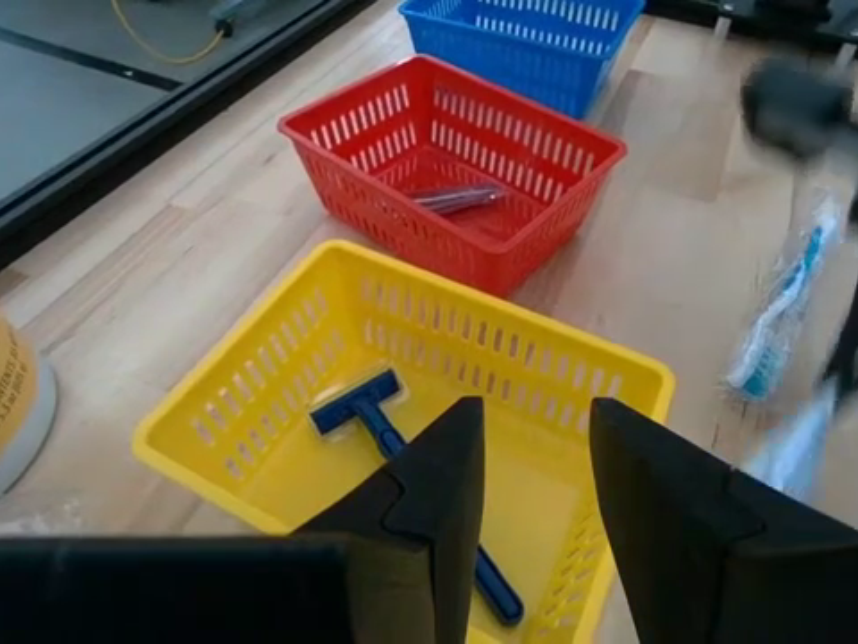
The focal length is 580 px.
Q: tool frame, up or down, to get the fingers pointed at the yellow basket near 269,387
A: down
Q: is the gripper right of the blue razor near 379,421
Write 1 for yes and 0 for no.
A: 1
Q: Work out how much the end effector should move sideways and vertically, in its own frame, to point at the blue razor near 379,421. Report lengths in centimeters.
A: left: 5.4, down: 6.1
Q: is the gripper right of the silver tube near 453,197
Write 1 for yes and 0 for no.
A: 1
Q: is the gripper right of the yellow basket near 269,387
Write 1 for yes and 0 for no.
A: 1
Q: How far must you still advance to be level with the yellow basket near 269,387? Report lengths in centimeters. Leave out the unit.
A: 11.1
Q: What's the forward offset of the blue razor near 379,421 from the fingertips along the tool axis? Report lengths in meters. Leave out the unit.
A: 0.113
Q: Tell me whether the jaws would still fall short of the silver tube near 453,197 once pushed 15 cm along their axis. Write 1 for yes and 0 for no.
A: 1
